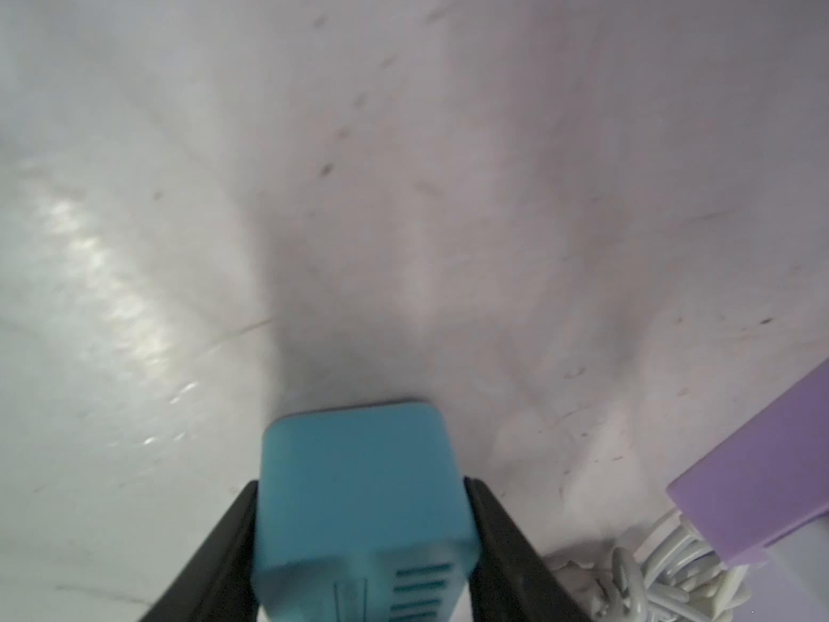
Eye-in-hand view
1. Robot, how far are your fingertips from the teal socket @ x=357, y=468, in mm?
19 mm
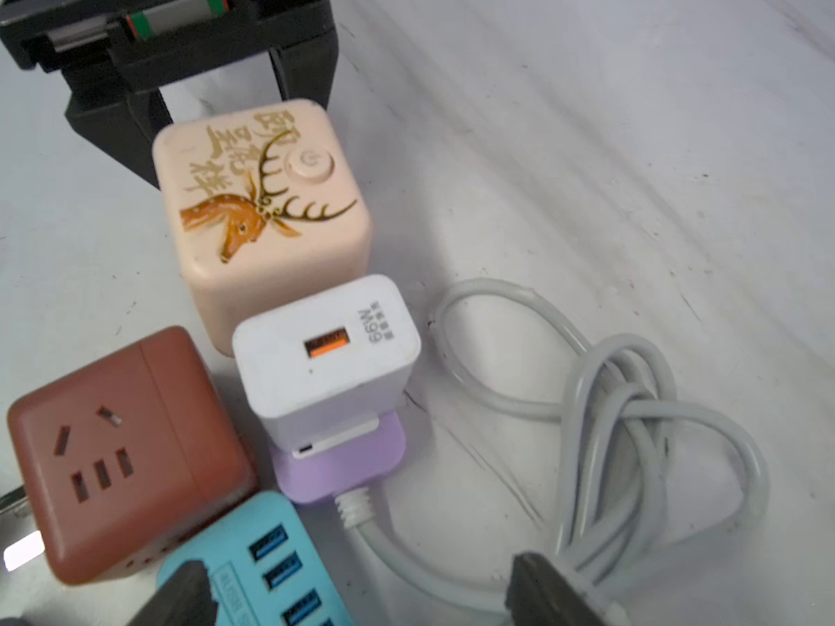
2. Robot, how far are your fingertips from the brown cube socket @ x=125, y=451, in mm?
84 mm
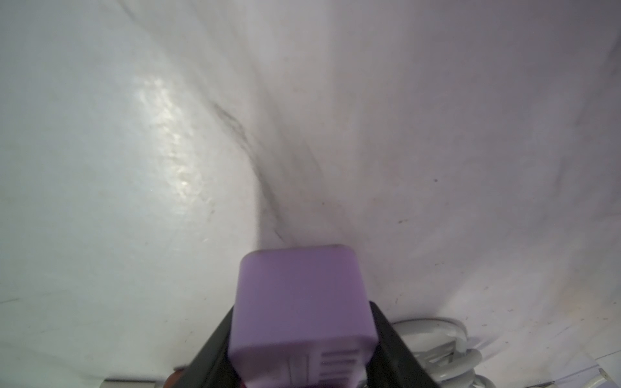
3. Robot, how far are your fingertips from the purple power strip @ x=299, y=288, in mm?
29 mm
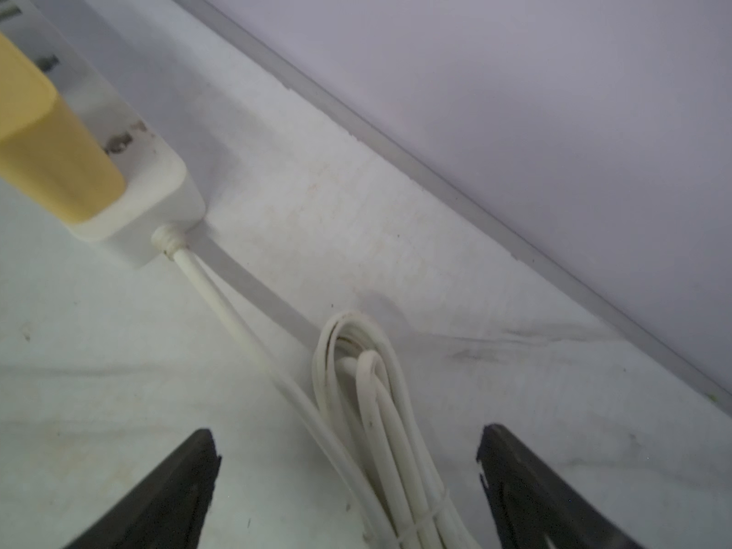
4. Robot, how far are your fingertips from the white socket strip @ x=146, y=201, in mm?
111 mm
